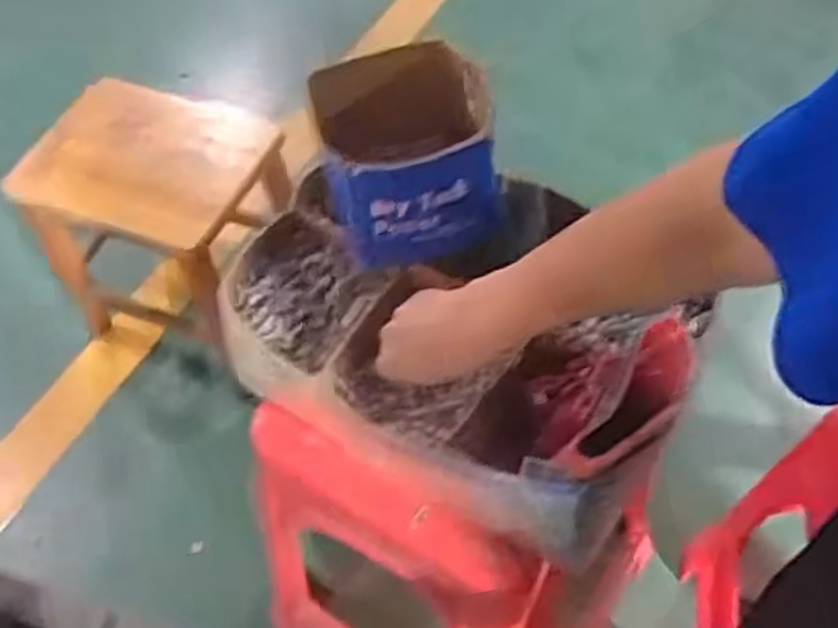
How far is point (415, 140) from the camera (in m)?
0.709
